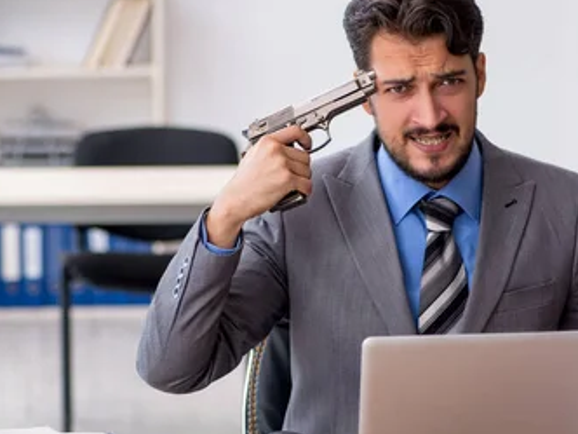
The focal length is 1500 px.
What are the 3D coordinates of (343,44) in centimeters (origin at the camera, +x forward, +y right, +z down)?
(595, 22, -68)

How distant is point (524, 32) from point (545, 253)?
394cm

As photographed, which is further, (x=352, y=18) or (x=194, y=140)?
(x=194, y=140)

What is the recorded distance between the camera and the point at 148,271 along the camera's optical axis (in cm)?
412

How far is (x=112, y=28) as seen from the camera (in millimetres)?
5625

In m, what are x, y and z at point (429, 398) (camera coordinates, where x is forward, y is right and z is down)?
(1.66, 0.15, 0.20)

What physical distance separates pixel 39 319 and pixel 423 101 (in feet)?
12.7

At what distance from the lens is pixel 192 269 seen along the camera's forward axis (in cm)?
198

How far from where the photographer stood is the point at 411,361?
1.65 meters

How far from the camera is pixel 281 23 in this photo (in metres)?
5.92

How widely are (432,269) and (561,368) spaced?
1.66 feet

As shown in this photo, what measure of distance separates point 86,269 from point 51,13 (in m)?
1.95

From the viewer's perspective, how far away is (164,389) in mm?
2074

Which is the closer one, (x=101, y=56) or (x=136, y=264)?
(x=136, y=264)

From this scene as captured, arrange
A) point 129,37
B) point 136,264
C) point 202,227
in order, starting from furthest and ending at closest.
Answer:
point 129,37, point 136,264, point 202,227

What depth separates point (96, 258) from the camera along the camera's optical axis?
166 inches

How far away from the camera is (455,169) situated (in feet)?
7.13

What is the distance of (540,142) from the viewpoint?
6.07 meters

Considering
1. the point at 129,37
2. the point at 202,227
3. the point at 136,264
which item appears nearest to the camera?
the point at 202,227

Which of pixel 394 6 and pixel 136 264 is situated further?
pixel 136 264

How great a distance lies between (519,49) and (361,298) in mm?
4021

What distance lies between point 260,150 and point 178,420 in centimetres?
250

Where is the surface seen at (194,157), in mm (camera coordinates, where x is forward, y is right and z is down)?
(4521, -286, -178)
